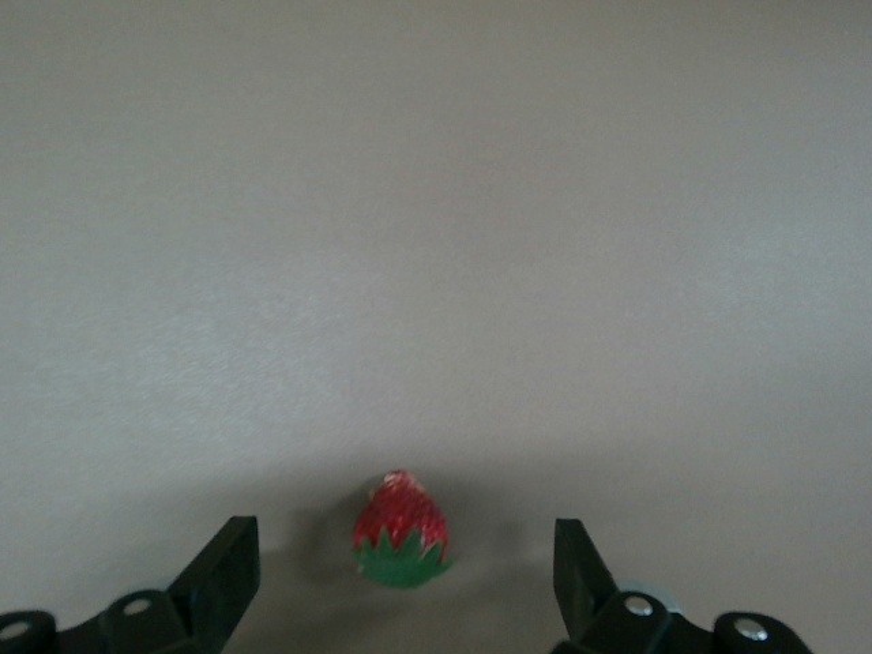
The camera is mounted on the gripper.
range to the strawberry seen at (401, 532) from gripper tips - 0.002 meters.
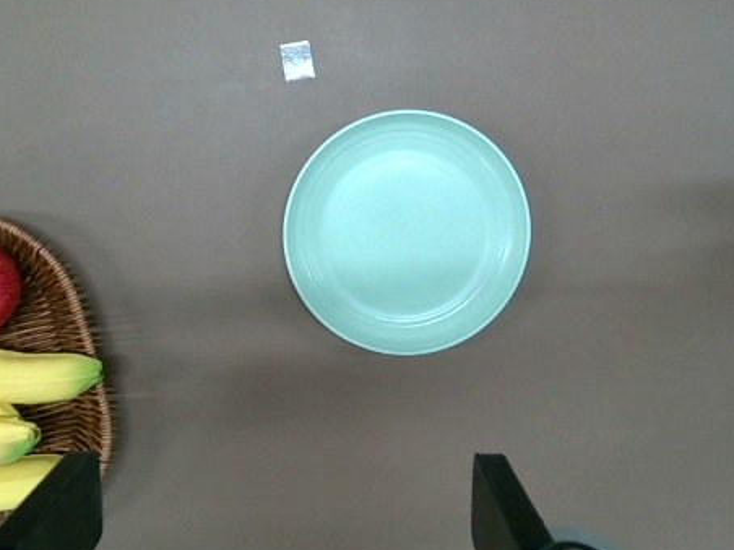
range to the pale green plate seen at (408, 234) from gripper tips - 0.367 meters.
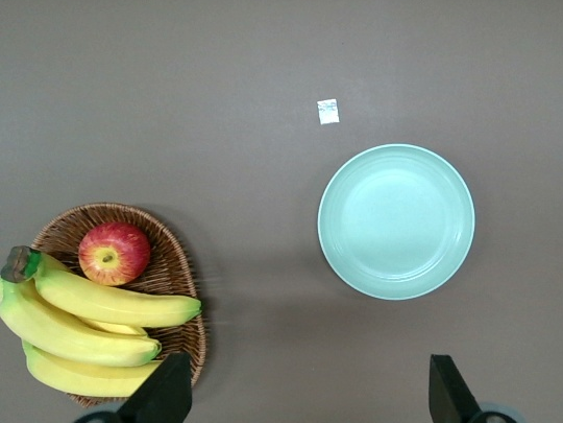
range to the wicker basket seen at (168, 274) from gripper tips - 0.409 meters.
